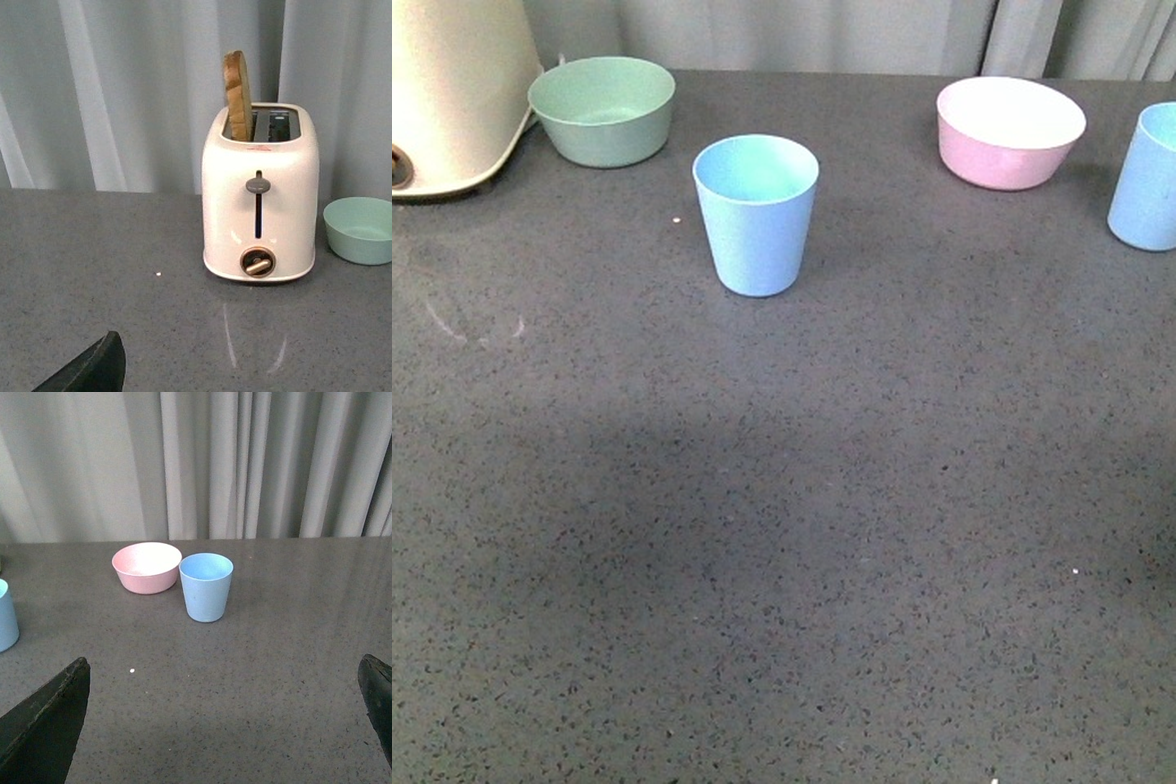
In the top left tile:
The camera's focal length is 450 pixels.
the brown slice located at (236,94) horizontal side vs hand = left
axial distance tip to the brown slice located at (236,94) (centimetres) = 43.4
